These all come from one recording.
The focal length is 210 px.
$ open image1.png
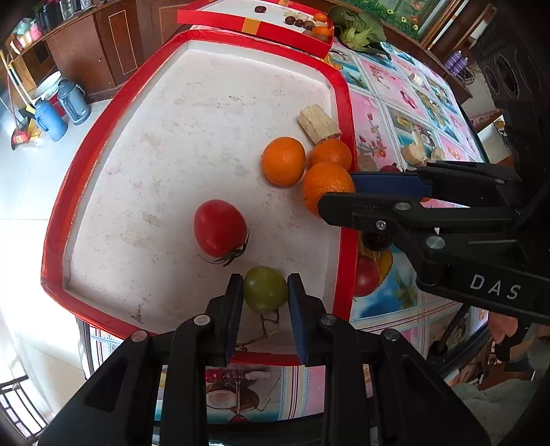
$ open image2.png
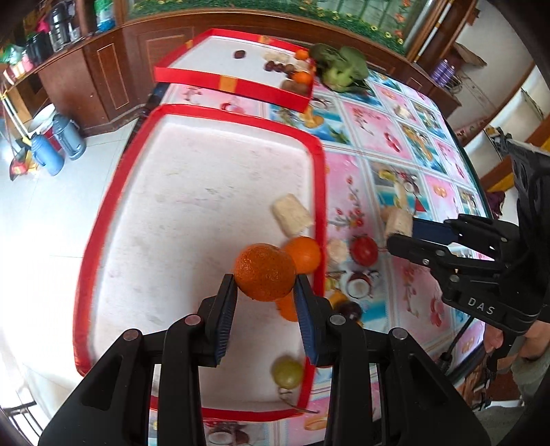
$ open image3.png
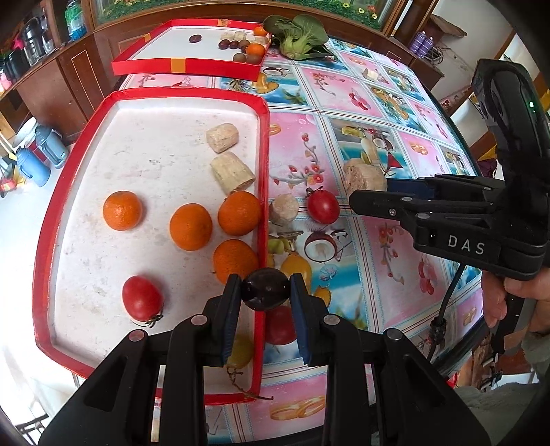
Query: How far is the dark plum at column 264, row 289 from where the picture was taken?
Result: Approx. 11.1 centimeters
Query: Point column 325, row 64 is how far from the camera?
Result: Approx. 33.6 centimeters
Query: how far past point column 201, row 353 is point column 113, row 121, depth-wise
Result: Approx. 12.9 centimeters
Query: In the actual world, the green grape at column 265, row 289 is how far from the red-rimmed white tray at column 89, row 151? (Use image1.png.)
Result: Approx. 15.7 centimeters
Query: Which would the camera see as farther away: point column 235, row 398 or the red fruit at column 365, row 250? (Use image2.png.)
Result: The red fruit at column 365, row 250
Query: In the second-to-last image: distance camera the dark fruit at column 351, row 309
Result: Approx. 17.7 centimeters
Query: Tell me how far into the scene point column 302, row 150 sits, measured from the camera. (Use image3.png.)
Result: Approx. 23.4 centimeters
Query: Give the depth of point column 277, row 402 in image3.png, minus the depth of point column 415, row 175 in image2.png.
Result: -16.3 centimeters
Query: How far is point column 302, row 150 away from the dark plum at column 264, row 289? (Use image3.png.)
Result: Approx. 17.9 centimeters
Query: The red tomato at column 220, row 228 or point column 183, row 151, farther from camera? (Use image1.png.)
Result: Point column 183, row 151
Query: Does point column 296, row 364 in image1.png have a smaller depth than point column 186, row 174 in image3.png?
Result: Yes
